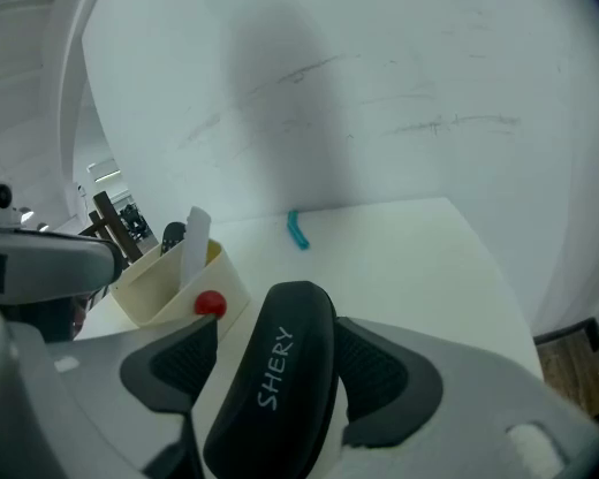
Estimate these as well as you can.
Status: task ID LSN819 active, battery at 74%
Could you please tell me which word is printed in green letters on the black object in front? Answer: It says SHERY, but in white letters
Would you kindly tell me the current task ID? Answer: The current task ID is LSN819.
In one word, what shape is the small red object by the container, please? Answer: Round
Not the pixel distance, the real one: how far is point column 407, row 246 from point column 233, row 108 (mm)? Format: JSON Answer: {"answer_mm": 431}
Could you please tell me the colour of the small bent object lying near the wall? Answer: Teal, or blue-green
